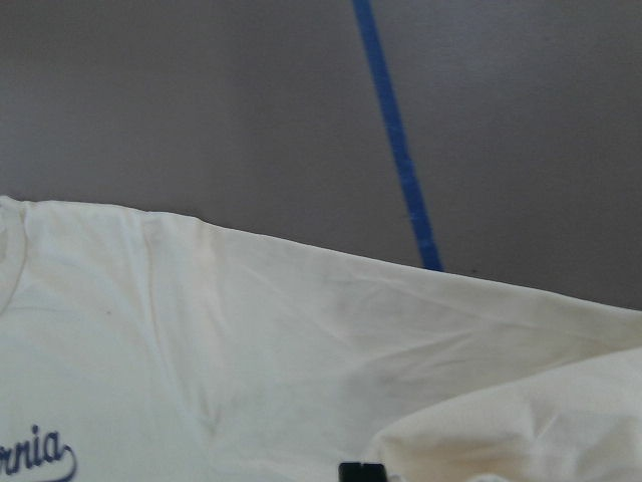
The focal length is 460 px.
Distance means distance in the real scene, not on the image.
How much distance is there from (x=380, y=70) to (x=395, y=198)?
77 mm

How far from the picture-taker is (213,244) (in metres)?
0.305

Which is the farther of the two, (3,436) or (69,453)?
(3,436)

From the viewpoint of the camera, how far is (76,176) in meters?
0.341

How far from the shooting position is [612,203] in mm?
239

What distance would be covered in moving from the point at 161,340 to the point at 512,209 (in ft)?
0.771

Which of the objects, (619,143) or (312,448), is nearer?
(619,143)

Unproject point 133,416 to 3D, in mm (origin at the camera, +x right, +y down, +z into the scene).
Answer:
(-128, 120, 314)

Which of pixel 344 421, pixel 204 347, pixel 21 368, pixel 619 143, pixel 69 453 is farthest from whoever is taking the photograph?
pixel 21 368

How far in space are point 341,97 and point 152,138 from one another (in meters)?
0.136

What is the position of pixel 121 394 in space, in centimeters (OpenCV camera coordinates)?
(-13.7, 10.6, 31.7)

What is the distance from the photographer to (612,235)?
0.238 metres

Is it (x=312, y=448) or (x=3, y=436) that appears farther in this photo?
(x=3, y=436)

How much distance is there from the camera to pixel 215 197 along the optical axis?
30.6 centimetres

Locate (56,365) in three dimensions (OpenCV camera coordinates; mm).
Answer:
(-192, 91, 335)

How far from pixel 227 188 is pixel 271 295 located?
0.250ft

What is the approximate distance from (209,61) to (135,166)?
88mm

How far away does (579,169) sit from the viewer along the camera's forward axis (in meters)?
0.244

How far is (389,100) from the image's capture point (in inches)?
10.79

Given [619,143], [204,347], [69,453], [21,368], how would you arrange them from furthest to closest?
[21,368] → [69,453] → [204,347] → [619,143]

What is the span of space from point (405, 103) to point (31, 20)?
0.997 feet

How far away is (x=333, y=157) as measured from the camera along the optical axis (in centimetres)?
28.4

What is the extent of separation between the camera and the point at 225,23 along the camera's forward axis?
0.309 m
